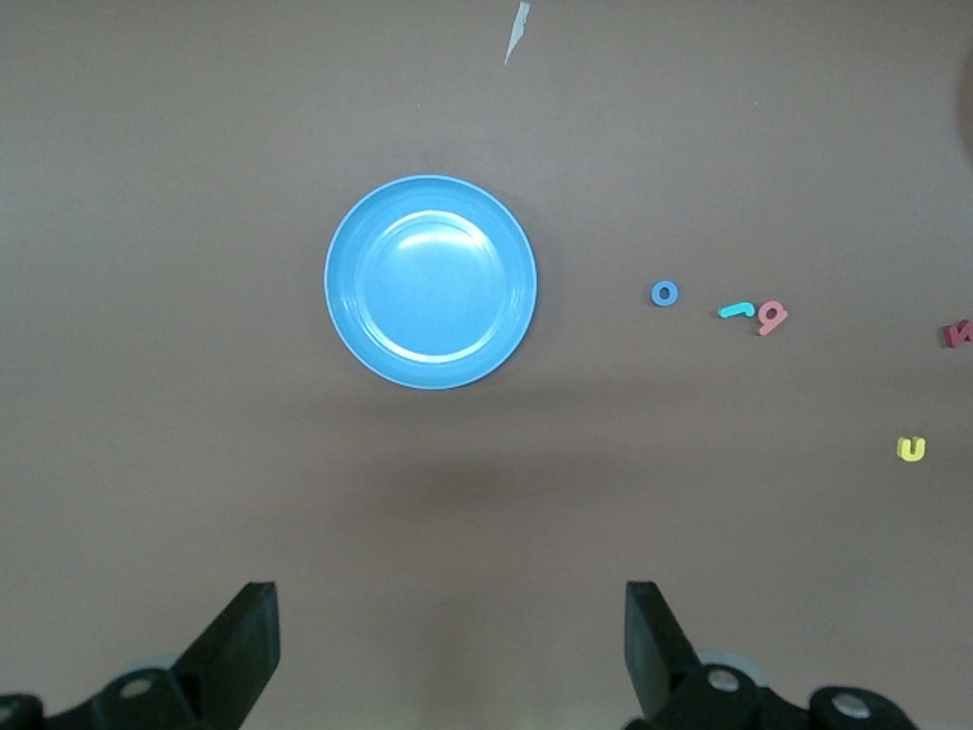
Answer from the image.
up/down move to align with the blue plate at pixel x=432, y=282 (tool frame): up 4 in
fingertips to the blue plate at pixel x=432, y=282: 17 in
